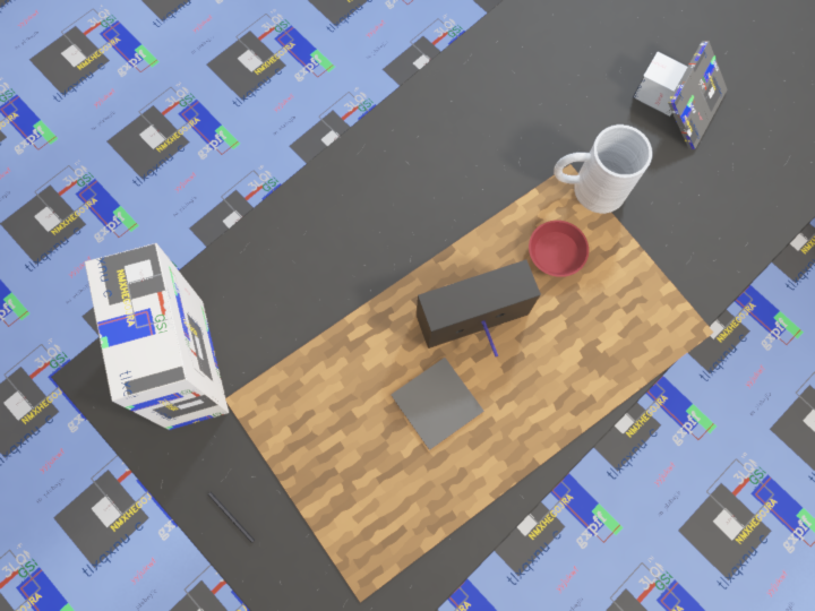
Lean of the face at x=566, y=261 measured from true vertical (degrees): 89
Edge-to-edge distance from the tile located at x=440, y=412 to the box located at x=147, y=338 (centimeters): 19.3
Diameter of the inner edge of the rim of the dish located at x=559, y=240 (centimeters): 7.0
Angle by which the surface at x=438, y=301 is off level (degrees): 0
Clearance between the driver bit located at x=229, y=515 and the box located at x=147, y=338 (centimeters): 8.3
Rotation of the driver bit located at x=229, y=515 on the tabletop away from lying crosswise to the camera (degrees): 45
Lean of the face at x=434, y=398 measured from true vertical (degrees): 90
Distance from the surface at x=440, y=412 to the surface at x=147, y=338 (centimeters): 35.3
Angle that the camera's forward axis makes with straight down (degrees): 17
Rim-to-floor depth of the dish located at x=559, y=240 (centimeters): 1.4
